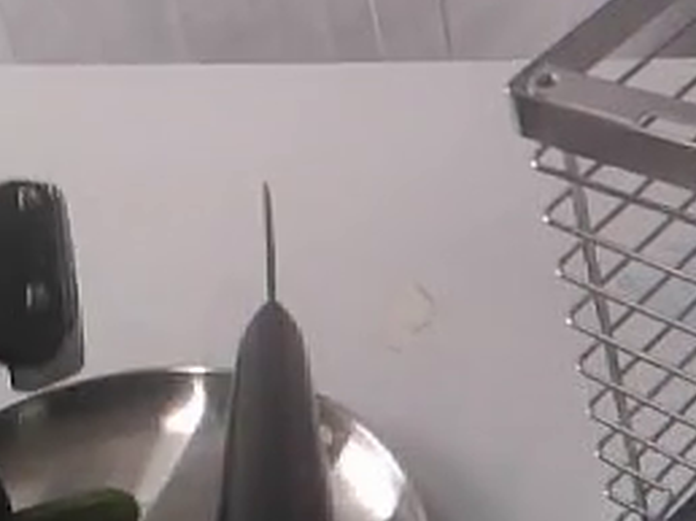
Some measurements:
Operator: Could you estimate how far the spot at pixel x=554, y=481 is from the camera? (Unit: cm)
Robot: 54 centimetres
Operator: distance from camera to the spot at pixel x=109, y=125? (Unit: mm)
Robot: 857 millimetres
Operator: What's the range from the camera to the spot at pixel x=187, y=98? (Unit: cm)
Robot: 87 centimetres
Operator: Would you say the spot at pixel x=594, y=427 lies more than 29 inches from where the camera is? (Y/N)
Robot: N
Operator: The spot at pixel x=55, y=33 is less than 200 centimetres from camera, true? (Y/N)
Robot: Y
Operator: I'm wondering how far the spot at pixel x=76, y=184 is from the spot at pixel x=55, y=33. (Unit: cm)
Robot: 28 centimetres
